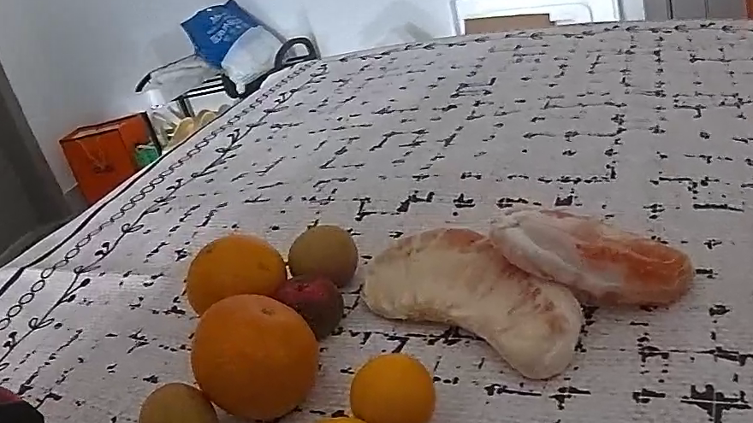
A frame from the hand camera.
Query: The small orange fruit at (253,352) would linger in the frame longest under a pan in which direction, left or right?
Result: left
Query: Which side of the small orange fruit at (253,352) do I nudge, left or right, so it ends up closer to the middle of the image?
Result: left
